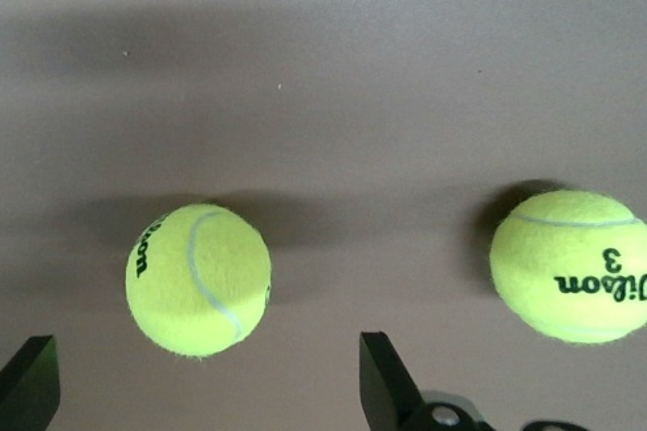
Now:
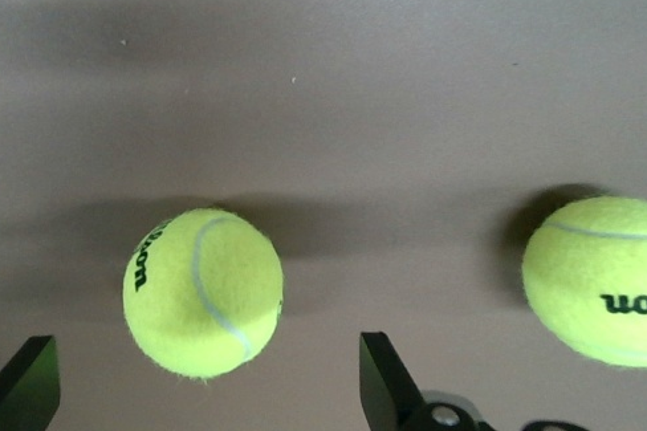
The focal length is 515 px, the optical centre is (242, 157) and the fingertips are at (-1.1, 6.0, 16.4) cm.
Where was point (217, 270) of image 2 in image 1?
[210, 258]
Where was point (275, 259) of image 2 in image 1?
[263, 248]
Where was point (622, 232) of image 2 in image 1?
[573, 221]
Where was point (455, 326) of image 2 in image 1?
[431, 312]
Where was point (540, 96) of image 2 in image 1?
[502, 99]
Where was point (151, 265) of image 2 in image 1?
[151, 254]
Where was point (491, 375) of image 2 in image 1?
[465, 358]
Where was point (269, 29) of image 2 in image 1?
[257, 41]
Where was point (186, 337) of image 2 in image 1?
[183, 317]
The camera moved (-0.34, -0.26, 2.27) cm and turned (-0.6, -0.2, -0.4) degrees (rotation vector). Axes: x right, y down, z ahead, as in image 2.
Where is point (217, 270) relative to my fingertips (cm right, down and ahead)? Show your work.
Match in image 1: (210, 258)
Lens distortion: small
With the camera's turn undone = (210, 258) rotated by (0.6, 0.2, 0.4) degrees = (211, 252)
Shift in y = 252 − 270 = -18 px
Pixels from centre = 252 − 157 = 95 px
Depth = (focal length × move down − pixels from centre × move ahead) / shift = (515 × (-0.26) − 95 × 2.27) / (-18) = (-133.9 − 215.65) / (-18) = -349.55 / (-18) = 19.4 cm
Right of the camera = (x − centre x) × depth / focal length = (217 − 242) × 19.4 / 515 = -0.9 cm
Down from the camera = (y − centre y) × depth / focal length = (270 − 157) × 19.4 / 515 = 4.3 cm
Offset = (right, down, depth) − fingertips = (-0.9, 4.3, 19.4) − (-1.1, 6.0, 16.4) = (0.2, -1.7, 3.0) cm
Between the fingers? no
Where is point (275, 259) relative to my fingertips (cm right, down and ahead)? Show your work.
Match in image 1: (263, 248)
Lens distortion: small
With the camera's turn undone = (263, 248) rotated by (0.6, 0.2, 0.4) degrees = (264, 243)
Shift in y = 243 − 259 = -16 px
Pixels from centre = 243 − 157 = 86 px
Depth = (focal length × move down − pixels from centre × move ahead) / shift = (515 × (-0.26) − 86 × 2.27) / (-16) = (-133.9 − 195.22) / (-16) = -329.12 / (-16) = 20.6 cm
Right of the camera = (x − centre x) × depth / focal length = (275 − 242) × 20.6 / 515 = 1.3 cm
Down from the camera = (y − centre y) × depth / focal length = (259 − 157) × 20.6 / 515 = 4.1 cm
Offset = (right, down, depth) − fingertips = (1.3, 4.1, 20.6) − (-1.1, 6.0, 16.4) = (2.4, -1.9, 4.2) cm
Between the fingers? no
